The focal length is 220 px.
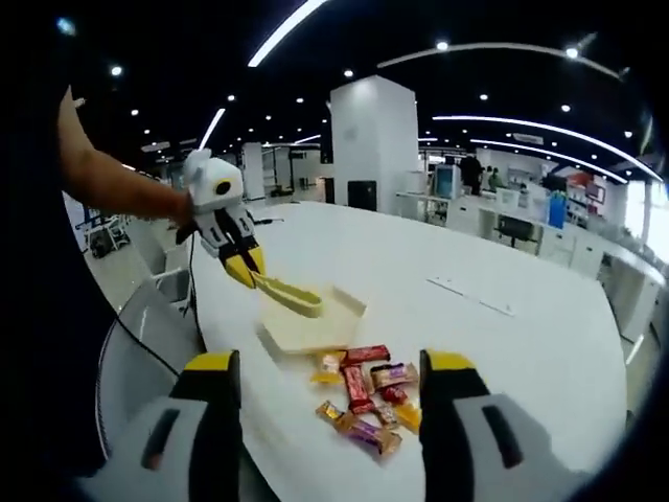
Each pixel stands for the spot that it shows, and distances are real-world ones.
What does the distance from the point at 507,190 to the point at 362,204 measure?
6.394ft

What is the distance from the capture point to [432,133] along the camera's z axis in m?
5.365

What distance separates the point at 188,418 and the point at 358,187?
3119mm

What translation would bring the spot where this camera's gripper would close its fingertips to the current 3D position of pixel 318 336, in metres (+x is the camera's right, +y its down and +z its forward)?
(-0.034, 0.098, 0.274)

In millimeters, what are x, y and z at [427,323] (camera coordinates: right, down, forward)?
(206, 144, 420)

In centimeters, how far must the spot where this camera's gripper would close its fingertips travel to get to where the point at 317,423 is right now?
20.6

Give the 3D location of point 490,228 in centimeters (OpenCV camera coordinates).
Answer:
(215.2, -36.9, 235.5)

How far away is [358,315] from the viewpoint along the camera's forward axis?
0.447m

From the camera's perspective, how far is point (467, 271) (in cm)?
62.0

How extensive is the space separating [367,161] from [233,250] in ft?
10.107

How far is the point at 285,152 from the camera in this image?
555.7 centimetres

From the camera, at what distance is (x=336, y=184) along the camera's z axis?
140.26 inches

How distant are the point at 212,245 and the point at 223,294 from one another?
34.5cm

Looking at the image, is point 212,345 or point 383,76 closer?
point 212,345

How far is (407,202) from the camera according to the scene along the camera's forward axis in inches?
126.18

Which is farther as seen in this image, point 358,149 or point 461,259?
point 358,149

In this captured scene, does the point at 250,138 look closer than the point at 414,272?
No

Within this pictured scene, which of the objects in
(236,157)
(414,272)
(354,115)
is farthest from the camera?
(236,157)

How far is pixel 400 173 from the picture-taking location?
307.3cm

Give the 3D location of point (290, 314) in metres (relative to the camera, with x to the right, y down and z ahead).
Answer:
(-0.087, 0.128, 0.464)

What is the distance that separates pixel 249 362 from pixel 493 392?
425 mm

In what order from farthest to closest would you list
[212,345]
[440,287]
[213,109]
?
1. [213,109]
2. [440,287]
3. [212,345]

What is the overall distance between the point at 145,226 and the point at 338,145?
3.008 metres

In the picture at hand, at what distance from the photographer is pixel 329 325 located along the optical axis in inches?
16.85

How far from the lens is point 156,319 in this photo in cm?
29.8

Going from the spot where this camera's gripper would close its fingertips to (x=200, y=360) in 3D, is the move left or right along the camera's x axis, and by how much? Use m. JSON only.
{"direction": "left", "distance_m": 0.077}

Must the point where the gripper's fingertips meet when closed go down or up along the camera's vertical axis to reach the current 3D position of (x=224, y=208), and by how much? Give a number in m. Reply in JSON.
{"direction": "up", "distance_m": 0.125}
